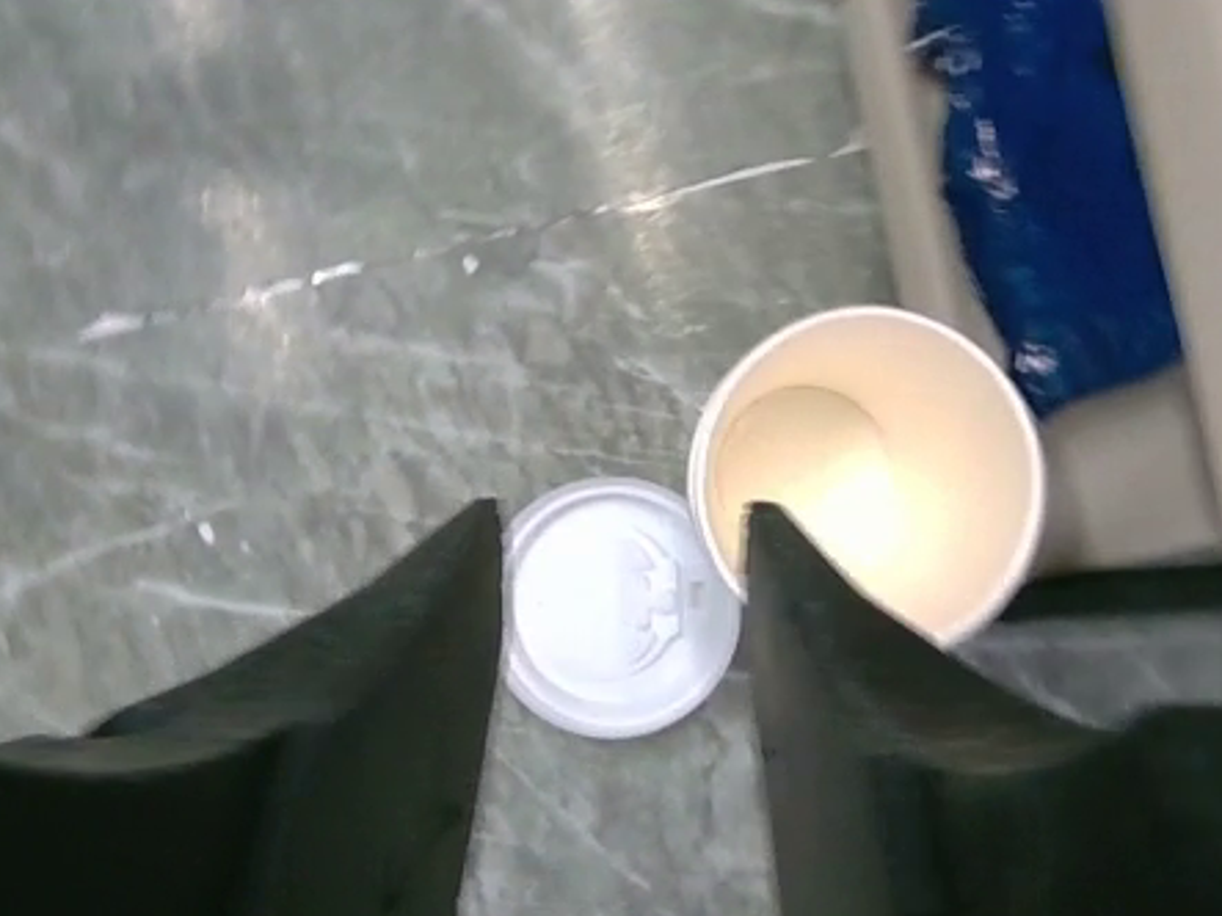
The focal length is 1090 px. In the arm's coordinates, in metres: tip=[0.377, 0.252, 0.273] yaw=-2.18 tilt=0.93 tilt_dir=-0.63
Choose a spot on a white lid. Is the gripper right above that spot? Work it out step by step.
White lid: pixel (619, 605)
Spot straight below the gripper: (628, 479)
Gap right in the picture ≈ -0.003 m
Gap up in the picture ≈ -0.046 m
Picture right, in the arm's axes = (cos(yaw), sin(yaw)) = (cos(-2.18), sin(-2.18)) = (-0.572, -0.820)
Picture up, in the arm's axes = (-sin(yaw), cos(yaw)) = (0.820, -0.572)
Move = gap right × picture right + gap up × picture up = -0.003 × (-0.572, -0.820) + (-0.046) × (0.820, -0.572) = (-0.036, 0.029) m
New position = tip + move = (0.377, 0.252) + (-0.036, 0.029) = (0.341, 0.281) m
Distance to move = √((-0.036)² + 0.029²) = 0.046 m
Lined up (within 0.02 m)? 0.046 ≥ 0.02, so no
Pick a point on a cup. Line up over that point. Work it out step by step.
Cup: pixel (864, 420)
Spot straight below the gripper: (628, 479)
Gap right in the picture ≈ 0.070 m
Gap up in the picture ≈ 0.020 m
Picture right, in the arm's axes = (cos(yaw), sin(yaw)) = (cos(-2.18), sin(-2.18)) = (-0.572, -0.820)
Picture up, in the arm's axes = (-sin(yaw), cos(yaw)) = (0.820, -0.572)
Move = gap right × picture right + gap up × picture up = 0.070 × (-0.572, -0.820) + 0.020 × (0.820, -0.572) = (-0.024, -0.069) m
New position = tip + move = (0.377, 0.252) + (-0.024, -0.069) = (0.353, 0.183) m
Distance to move = √((-0.024)² + (-0.069)²) = 0.073 m
Already lined up (within 0.02 m)? 0.073 ≥ 0.02, so no
